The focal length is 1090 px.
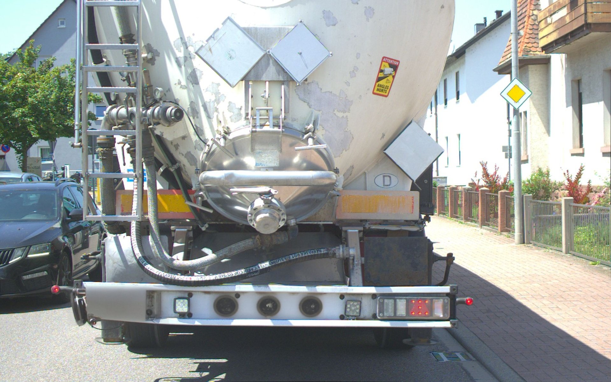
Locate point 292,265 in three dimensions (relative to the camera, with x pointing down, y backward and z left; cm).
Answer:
(51, -716, 7)

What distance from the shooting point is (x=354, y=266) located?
6.84 meters

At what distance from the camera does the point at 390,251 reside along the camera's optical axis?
269 inches

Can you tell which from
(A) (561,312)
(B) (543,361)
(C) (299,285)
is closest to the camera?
(C) (299,285)

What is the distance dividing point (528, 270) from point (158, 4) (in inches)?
362

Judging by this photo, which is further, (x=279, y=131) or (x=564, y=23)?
(x=564, y=23)

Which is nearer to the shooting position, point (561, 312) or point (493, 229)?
point (561, 312)

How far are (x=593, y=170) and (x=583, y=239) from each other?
34.4 feet

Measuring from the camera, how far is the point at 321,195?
6794mm

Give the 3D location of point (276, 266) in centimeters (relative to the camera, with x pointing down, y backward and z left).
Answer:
(51, -704, 17)

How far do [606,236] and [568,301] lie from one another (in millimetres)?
3640

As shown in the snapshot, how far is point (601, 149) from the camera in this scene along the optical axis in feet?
84.0

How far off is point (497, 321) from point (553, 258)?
608 cm

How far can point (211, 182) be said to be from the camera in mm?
6831

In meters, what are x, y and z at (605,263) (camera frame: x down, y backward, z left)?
(1.05, -15.18, -4.21)

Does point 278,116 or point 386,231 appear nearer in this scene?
point 278,116

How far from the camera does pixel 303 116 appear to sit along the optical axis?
6521 millimetres

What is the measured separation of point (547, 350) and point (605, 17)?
15.4 m

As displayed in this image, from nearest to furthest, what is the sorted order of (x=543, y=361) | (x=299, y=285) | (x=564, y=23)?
1. (x=299, y=285)
2. (x=543, y=361)
3. (x=564, y=23)

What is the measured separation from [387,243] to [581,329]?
3698mm

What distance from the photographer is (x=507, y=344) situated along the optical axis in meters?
9.49

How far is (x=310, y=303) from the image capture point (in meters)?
6.53

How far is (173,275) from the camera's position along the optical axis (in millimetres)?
6899
